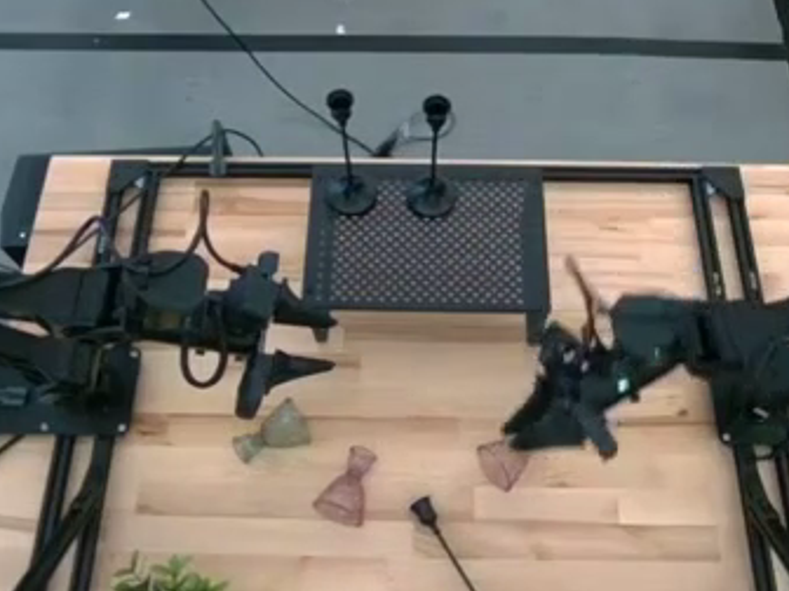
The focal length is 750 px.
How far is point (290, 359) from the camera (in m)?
0.780
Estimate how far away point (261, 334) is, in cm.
78.3
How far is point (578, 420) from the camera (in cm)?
71.8
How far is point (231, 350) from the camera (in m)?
0.778
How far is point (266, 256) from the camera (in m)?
0.821
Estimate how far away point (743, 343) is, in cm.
74.7
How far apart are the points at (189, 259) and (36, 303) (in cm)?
16.0
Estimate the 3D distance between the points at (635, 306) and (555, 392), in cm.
16.2
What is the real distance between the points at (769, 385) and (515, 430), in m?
0.327
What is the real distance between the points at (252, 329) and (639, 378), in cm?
40.1
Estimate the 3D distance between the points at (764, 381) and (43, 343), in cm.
87.0
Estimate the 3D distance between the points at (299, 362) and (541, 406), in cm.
27.3
